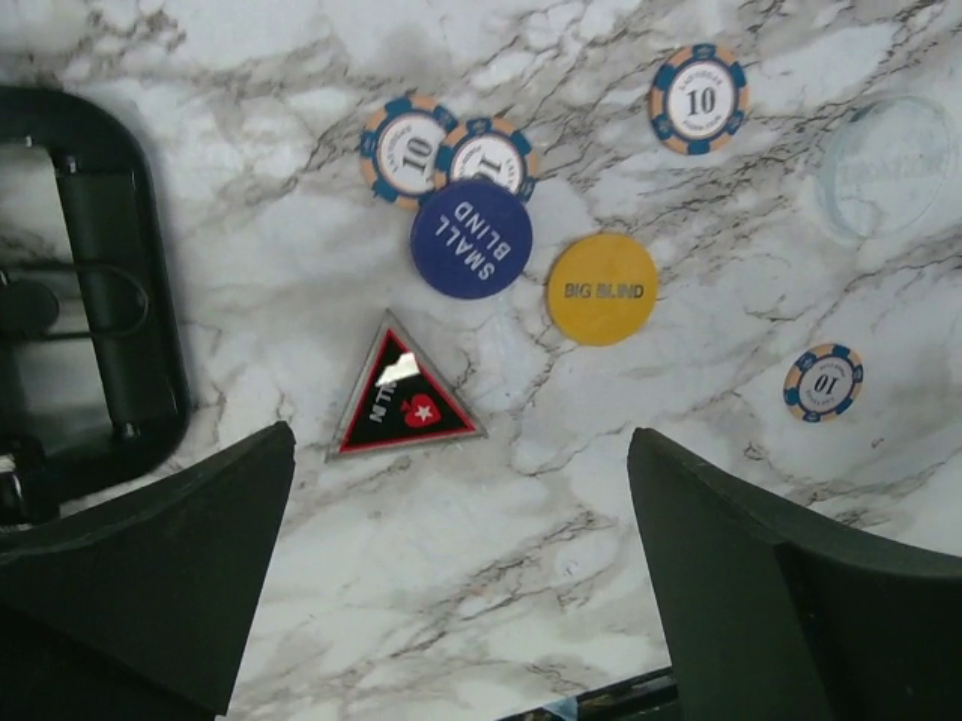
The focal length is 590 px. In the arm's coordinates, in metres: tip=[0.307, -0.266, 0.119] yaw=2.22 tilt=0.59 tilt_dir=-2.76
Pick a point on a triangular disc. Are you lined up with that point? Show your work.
Triangular disc: at (403, 398)
Going straight down, the gripper lands at: (426, 339)
Error right in the picture: about -0.011 m
Error up in the picture: about -0.023 m
Picture right, in the arm's axes = (cos(yaw), sin(yaw)) = (cos(2.22), sin(2.22)) = (-0.605, 0.797)
Picture up, in the arm's axes = (-sin(yaw), cos(yaw)) = (-0.797, -0.605)
Move = error right * picture right + error up * picture up = -0.011 * (-0.605, 0.797) + (-0.023) * (-0.797, -0.605) = (0.025, 0.005) m
Goal = tip + move = (0.307, -0.266) + (0.025, 0.005) = (0.332, -0.261) m
Distance to move = sqrt(0.025^2 + 0.005^2) = 0.025 m
Lined up (within 0.02 m)? 0.025 >= 0.02, so no
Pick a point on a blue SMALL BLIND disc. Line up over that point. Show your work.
Blue SMALL BLIND disc: at (469, 239)
Going straight down, the gripper lands at: (426, 339)
Error right in the picture: about 0.017 m
Error up in the picture: about 0.041 m
Picture right, in the arm's axes = (cos(yaw), sin(yaw)) = (cos(2.22), sin(2.22)) = (-0.605, 0.797)
Picture up, in the arm's axes = (-sin(yaw), cos(yaw)) = (-0.797, -0.605)
Move = error right * picture right + error up * picture up = 0.017 * (-0.605, 0.797) + 0.041 * (-0.797, -0.605) = (-0.043, -0.011) m
Goal = tip + move = (0.307, -0.266) + (-0.043, -0.011) = (0.264, -0.277) m
Distance to move = sqrt((-0.043)^2 + (-0.011)^2) = 0.044 m
Lined up before moving (within 0.02 m)? 0.044 >= 0.02, so no
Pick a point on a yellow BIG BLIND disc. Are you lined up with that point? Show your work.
Yellow BIG BLIND disc: at (602, 289)
Going straight down, the gripper lands at: (426, 339)
Error right in the picture: about 0.072 m
Error up in the picture: about 0.019 m
Picture right, in the arm's axes = (cos(yaw), sin(yaw)) = (cos(2.22), sin(2.22)) = (-0.605, 0.797)
Picture up, in the arm's axes = (-sin(yaw), cos(yaw)) = (-0.797, -0.605)
Move = error right * picture right + error up * picture up = 0.072 * (-0.605, 0.797) + 0.019 * (-0.797, -0.605) = (-0.059, 0.046) m
Goal = tip + move = (0.307, -0.266) + (-0.059, 0.046) = (0.248, -0.220) m
Distance to move = sqrt((-0.059)^2 + 0.046^2) = 0.075 m
Lined up (within 0.02 m)? 0.075 >= 0.02, so no
